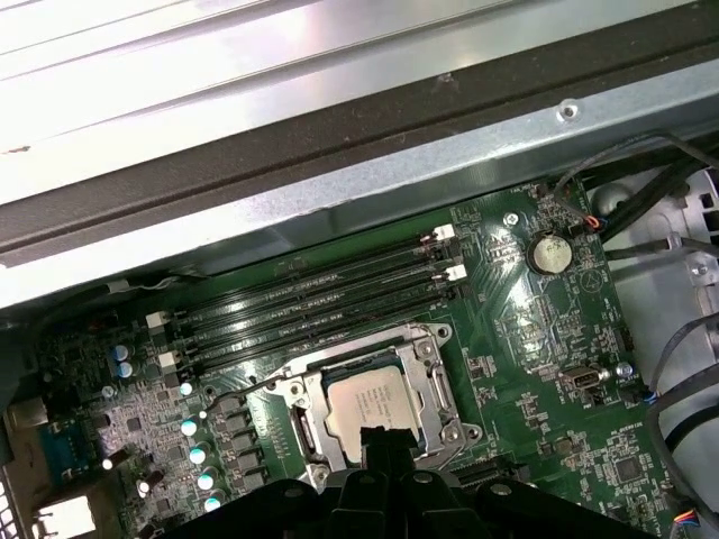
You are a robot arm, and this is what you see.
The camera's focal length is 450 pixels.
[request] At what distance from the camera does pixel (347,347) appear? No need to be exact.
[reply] 23 centimeters, roughly.
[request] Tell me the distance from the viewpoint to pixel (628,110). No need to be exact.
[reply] Roughly 9 centimeters.
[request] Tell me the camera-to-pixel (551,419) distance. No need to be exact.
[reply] Maybe 23 centimeters.
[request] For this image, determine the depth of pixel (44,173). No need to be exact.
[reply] The depth is 25 centimeters.
